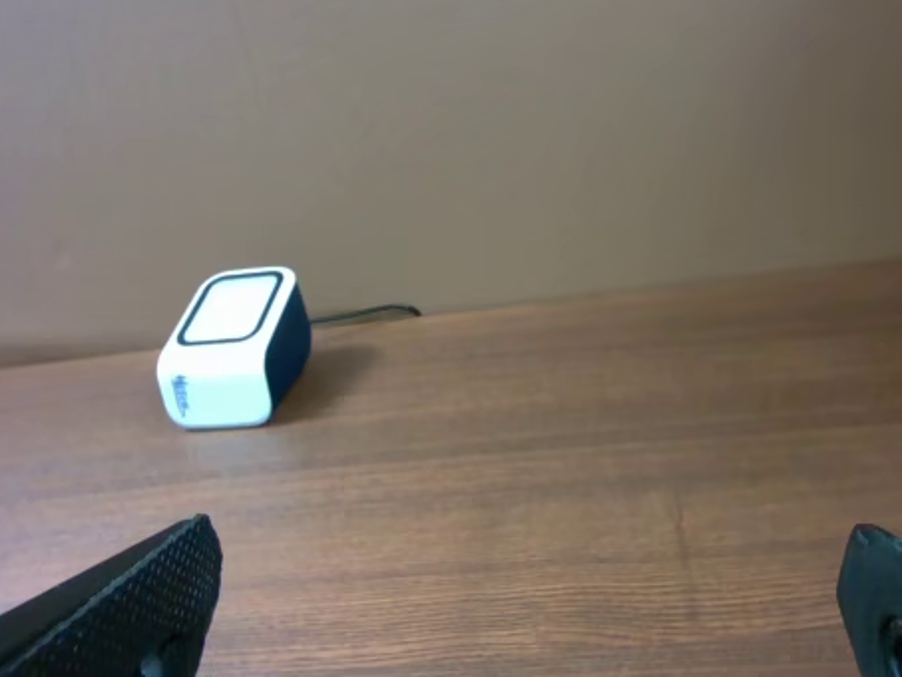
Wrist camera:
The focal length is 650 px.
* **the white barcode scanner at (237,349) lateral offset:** 0.220 m to the left
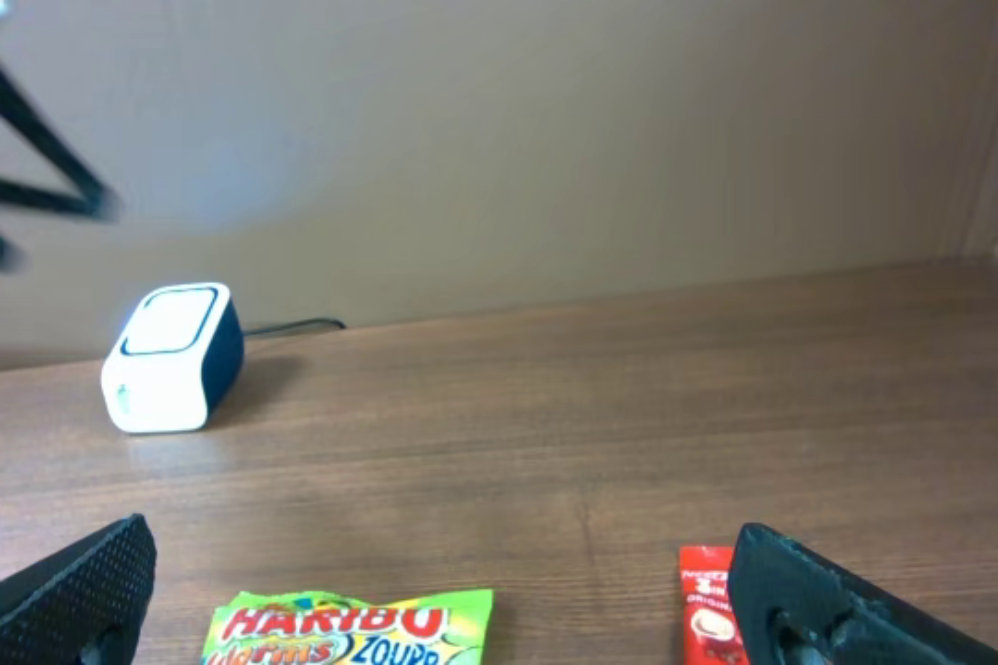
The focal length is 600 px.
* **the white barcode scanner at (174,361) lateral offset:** 0.218 m to the left
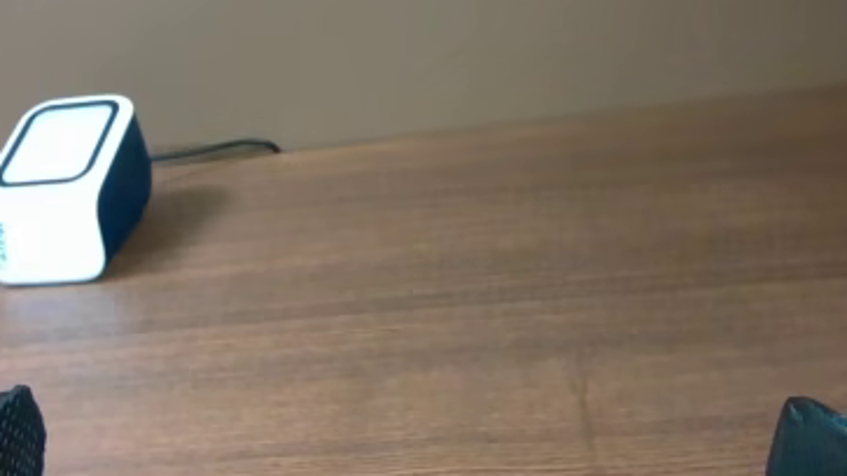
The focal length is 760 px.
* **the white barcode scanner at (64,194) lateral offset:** 0.220 m to the left
